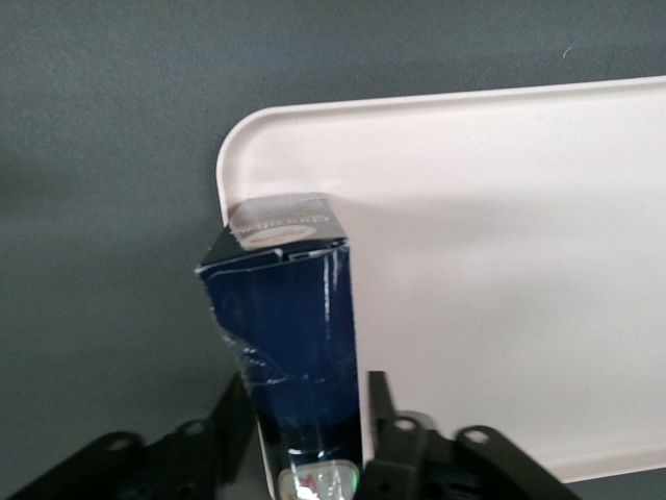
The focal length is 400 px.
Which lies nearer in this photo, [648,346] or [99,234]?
[99,234]

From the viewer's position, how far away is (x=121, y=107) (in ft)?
0.565

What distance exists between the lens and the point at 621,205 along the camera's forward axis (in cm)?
21.2

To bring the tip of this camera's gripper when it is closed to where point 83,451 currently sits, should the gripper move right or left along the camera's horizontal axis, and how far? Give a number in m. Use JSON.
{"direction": "left", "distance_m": 0.054}

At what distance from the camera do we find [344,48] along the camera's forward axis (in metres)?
0.176

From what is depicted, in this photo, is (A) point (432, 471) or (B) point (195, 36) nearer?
(A) point (432, 471)

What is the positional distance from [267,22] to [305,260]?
12.2 centimetres

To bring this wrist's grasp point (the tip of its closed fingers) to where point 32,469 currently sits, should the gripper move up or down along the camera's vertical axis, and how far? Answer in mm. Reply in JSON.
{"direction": "down", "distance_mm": 61}

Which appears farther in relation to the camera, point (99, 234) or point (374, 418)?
point (99, 234)

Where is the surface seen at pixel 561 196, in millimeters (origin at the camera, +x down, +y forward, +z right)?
(-30, 206, 116)

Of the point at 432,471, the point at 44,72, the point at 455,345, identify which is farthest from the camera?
the point at 455,345

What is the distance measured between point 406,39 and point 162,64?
10.6 centimetres

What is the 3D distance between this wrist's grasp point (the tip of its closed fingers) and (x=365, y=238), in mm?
76

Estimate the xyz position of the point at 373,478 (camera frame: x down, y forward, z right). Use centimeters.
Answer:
(4.8, 8.6, 0.8)

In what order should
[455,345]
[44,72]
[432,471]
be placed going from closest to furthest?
[432,471] → [44,72] → [455,345]

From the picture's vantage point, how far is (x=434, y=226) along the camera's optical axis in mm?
203

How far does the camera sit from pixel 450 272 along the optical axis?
21.1 centimetres

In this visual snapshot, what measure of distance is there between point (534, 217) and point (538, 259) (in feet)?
0.079

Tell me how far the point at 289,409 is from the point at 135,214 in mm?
121

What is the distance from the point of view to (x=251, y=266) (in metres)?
0.103

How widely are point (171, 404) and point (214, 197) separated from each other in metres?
0.114

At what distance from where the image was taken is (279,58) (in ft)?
0.571

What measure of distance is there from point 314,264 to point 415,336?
0.132 meters

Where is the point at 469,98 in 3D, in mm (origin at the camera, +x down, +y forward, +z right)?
(-73, 187, 62)

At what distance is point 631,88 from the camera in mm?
195

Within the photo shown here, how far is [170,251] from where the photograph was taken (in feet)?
0.626

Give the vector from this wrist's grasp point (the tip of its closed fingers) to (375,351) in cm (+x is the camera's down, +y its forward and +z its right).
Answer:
(0.0, 5.5, 3.3)
